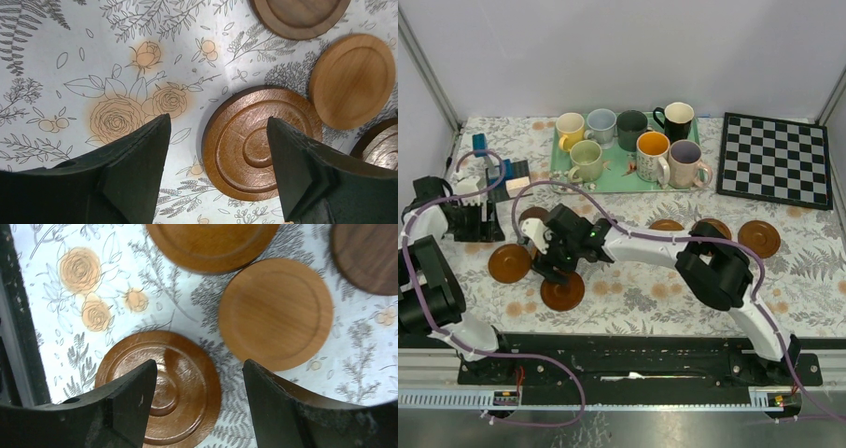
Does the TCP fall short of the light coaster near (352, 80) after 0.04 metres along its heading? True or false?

True.

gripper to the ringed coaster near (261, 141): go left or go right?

right

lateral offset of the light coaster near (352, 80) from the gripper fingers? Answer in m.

right by 0.119

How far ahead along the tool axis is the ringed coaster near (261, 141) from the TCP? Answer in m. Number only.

0.021

